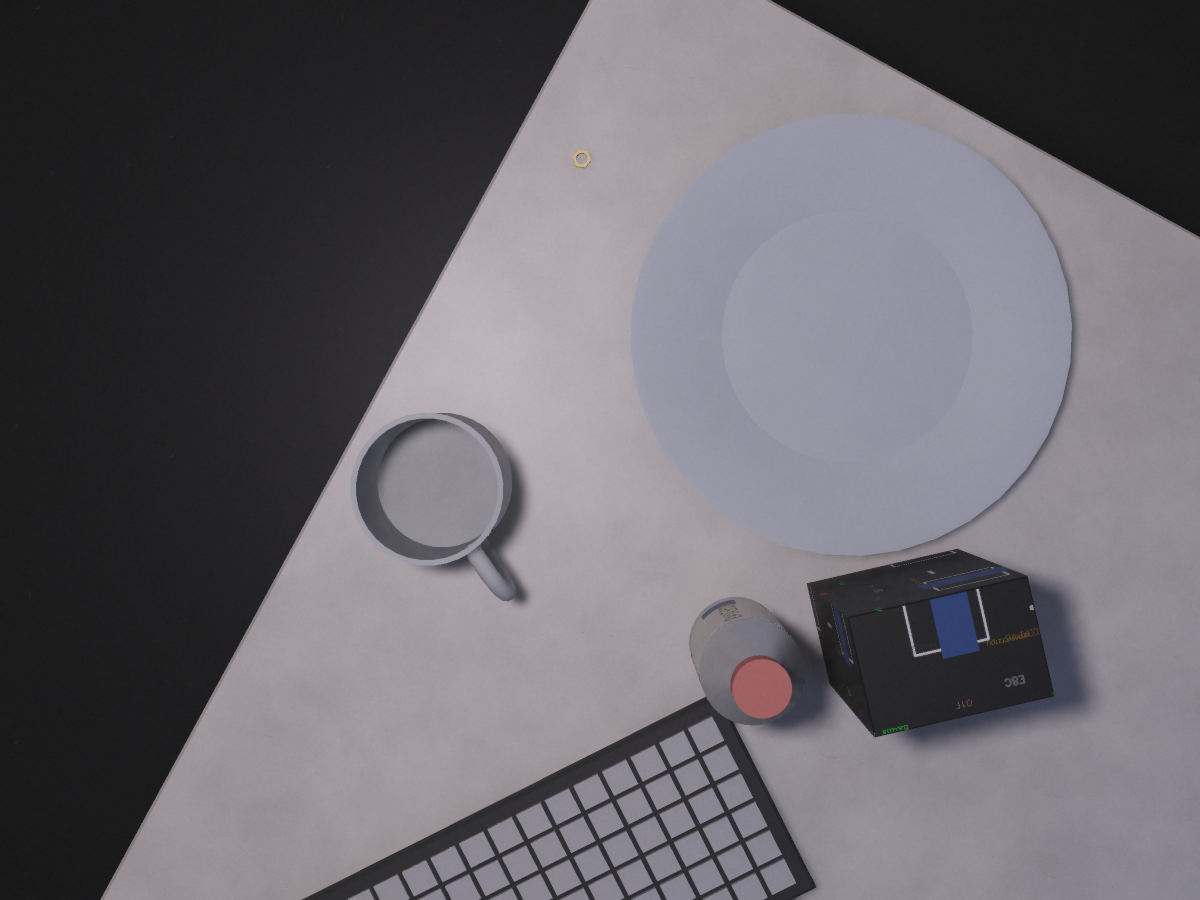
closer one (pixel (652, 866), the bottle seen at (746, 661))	the bottle seen at (746, 661)
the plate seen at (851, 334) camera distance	94.8 cm
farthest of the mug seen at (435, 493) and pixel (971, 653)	the mug seen at (435, 493)
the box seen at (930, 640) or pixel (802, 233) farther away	pixel (802, 233)
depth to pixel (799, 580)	95.6 cm
